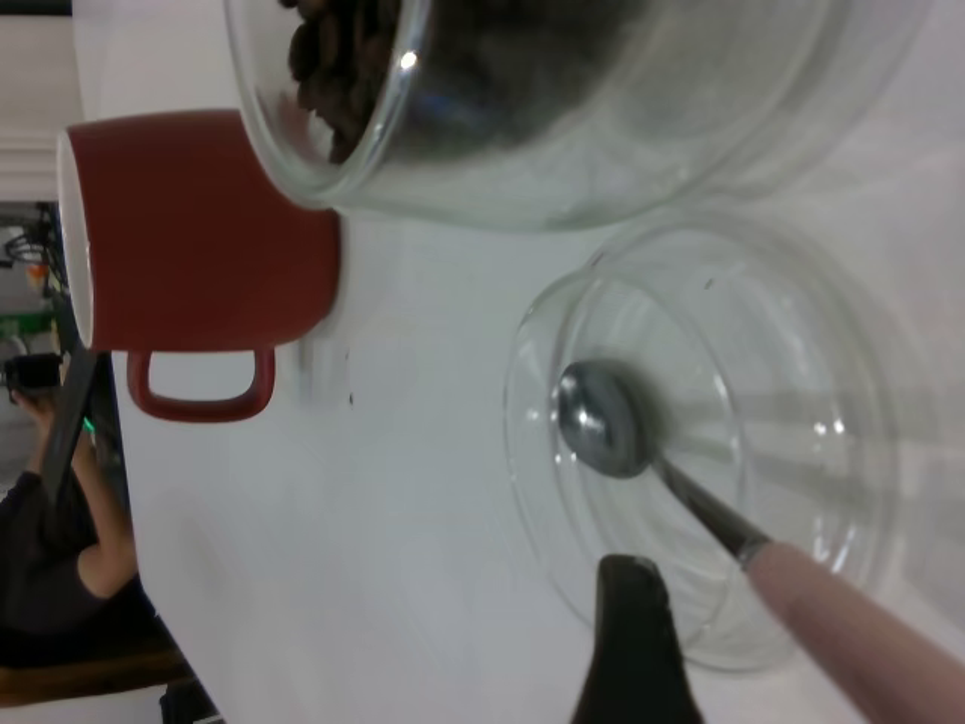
A gripper closing on the red cup needs an opening of about 11 cm.
The distance from the spoon seen at (890,670) to the red cup seen at (189,255) is 27 cm.
